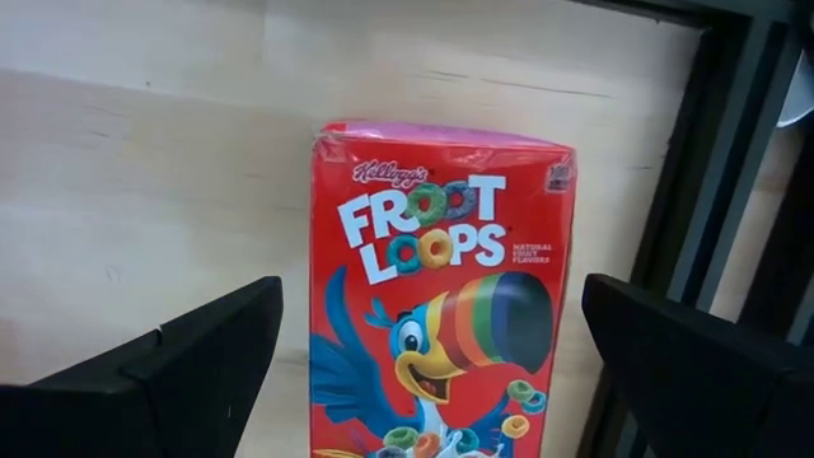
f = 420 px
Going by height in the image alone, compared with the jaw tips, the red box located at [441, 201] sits higher.
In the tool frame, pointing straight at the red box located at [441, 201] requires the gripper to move up.
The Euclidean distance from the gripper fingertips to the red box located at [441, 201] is 0.025 metres.
